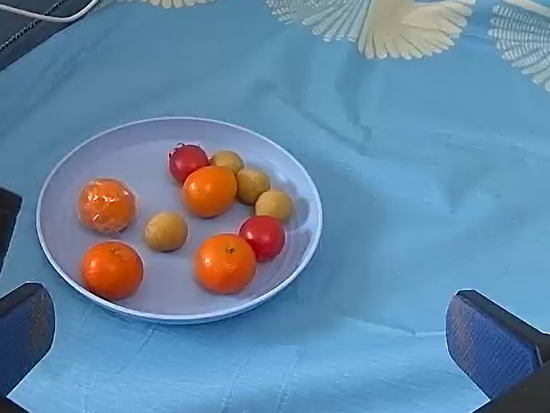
The longer of the small orange fruit at (223, 258) and the pale blue plate at (133, 152) in real life is the pale blue plate.
the on-screen vertical direction for getting the small red tomato at (264, 233) to the pale blue plate at (133, 152) is up
Sliding the pale blue plate at (133, 152) over to the small orange fruit at (223, 258) would move it in the image in this vertical direction: down.
In the frame, the pale blue plate at (133, 152) relative to the small orange fruit at (223, 258) is on the left.
The horizontal direction the pale blue plate at (133, 152) must move in the image to reach the small red tomato at (264, 233) is right.
